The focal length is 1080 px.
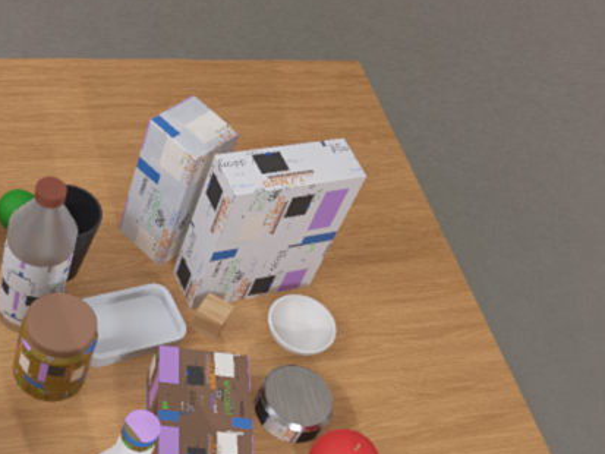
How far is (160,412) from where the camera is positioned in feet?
3.538

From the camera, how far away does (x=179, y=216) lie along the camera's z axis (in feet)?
3.999

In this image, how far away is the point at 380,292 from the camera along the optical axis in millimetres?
1365

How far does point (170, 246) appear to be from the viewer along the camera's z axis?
126.4cm

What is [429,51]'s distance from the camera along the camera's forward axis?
2881 millimetres

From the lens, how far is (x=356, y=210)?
1447mm

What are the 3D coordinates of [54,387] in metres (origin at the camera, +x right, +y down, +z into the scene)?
(-0.254, 0.165, 1.091)

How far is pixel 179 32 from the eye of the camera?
2618mm

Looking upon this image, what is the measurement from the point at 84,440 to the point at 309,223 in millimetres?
344

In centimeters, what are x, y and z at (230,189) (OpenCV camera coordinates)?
(-7.4, -3.9, 111.7)

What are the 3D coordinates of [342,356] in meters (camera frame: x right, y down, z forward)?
(0.047, 0.154, 1.279)

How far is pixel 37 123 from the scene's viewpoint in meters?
1.368

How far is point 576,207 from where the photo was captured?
104.52 inches
